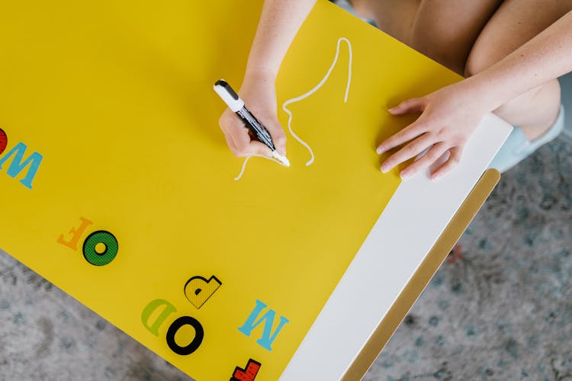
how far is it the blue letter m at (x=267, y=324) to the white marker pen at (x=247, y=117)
Best guess: 263 mm.
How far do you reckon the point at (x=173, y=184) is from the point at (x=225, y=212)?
About 76 mm apart.
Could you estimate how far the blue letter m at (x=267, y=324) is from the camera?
It's about 841 mm away.
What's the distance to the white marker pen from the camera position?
Estimated at 814 mm.
